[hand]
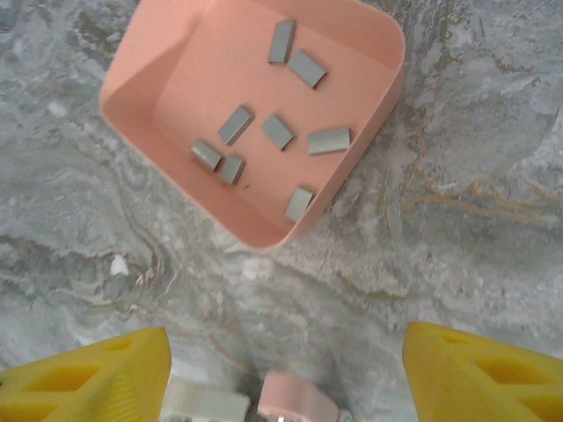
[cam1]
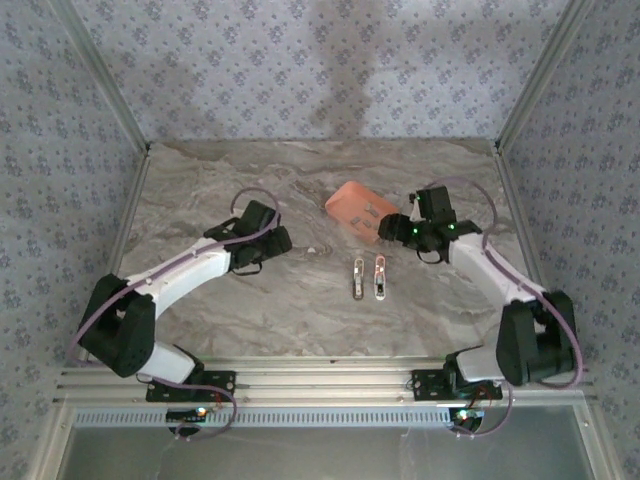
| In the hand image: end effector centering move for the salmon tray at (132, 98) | Left by 11.3 cm, up by 4.0 cm |
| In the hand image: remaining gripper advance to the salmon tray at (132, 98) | 20.0 cm |
